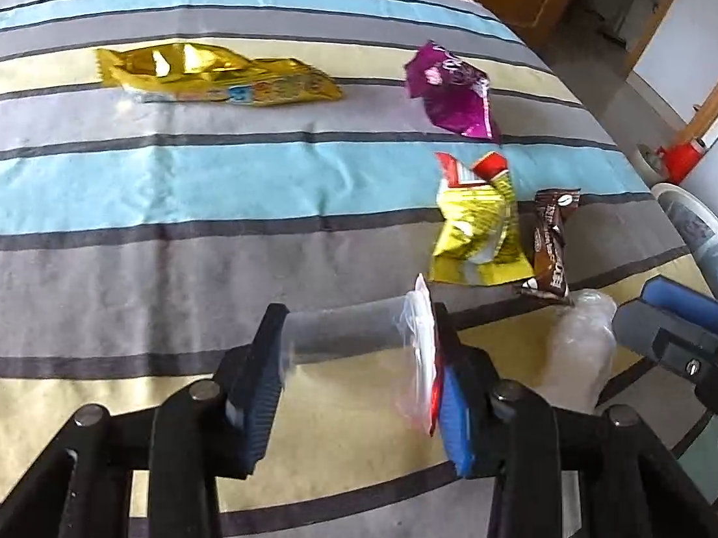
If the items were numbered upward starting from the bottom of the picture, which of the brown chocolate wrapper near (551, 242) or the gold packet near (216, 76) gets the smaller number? the brown chocolate wrapper
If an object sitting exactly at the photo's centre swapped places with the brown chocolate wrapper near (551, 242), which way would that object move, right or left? right
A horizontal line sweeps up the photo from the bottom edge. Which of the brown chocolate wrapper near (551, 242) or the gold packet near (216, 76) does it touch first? the brown chocolate wrapper
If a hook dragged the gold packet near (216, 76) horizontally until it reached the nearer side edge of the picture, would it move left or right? left
